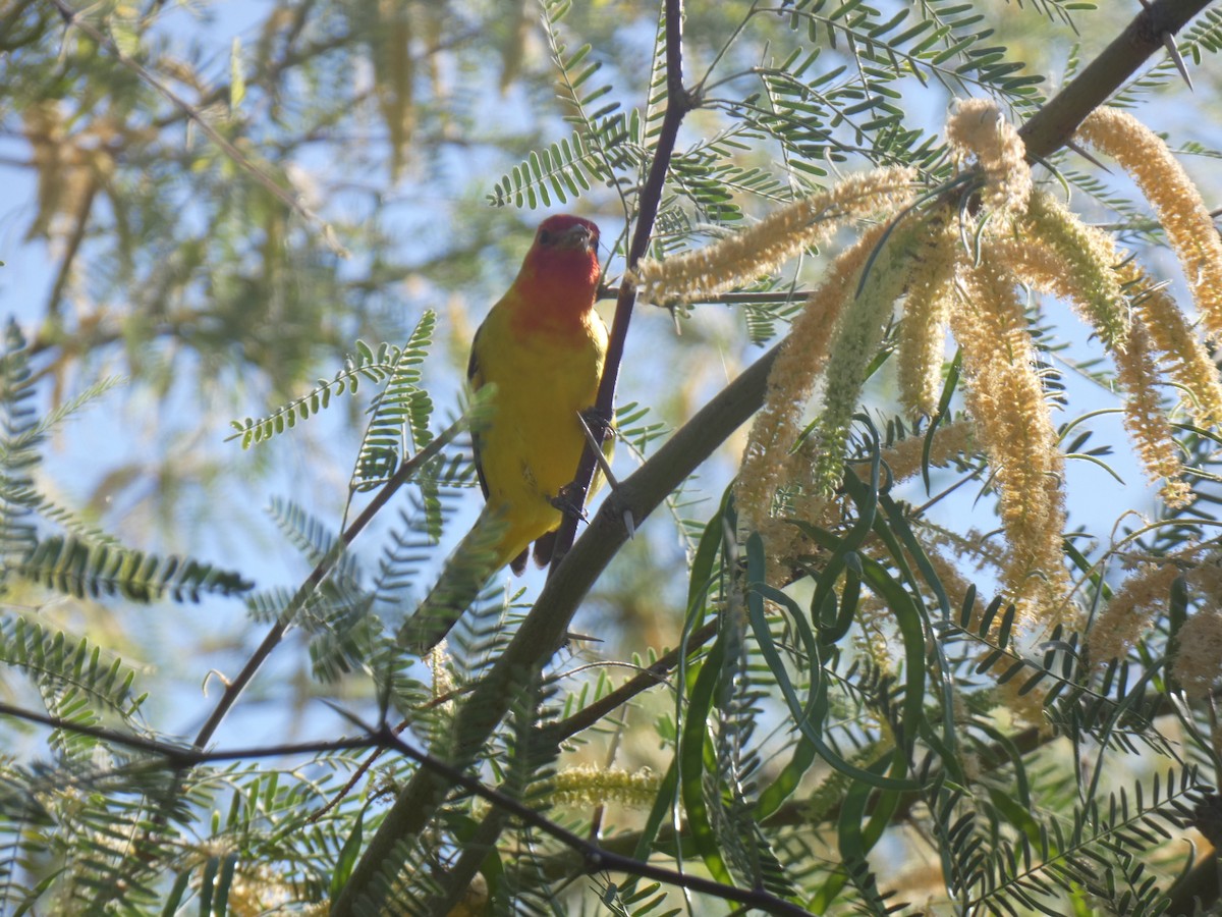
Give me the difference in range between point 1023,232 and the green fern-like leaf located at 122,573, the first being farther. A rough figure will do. 100 mm.
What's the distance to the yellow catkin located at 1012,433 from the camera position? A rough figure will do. 662 mm.
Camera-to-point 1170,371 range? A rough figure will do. 666 mm.
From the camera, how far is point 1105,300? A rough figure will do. 643 mm.
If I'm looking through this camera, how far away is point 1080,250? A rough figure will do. 650 mm.
